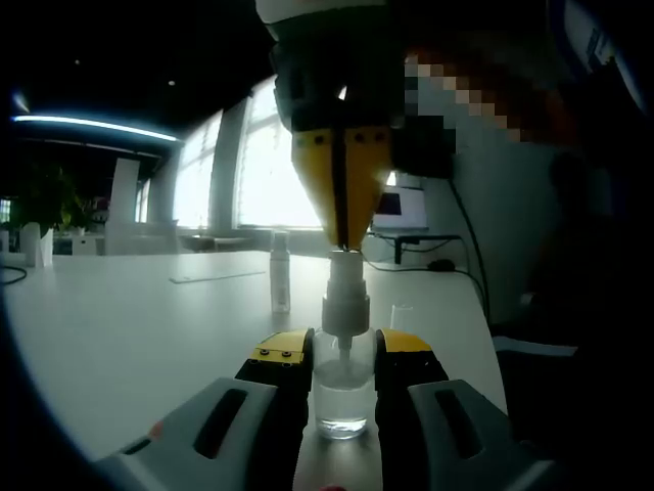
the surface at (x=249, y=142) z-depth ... 2.20 m.
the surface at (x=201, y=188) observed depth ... 2.74 m.
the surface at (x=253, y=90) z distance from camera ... 2.28 m.
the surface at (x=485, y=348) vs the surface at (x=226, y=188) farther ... The surface at (x=226, y=188).
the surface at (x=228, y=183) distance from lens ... 2.33 m.
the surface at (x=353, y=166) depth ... 0.09 m.
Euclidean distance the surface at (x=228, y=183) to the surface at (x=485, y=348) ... 2.69 m.
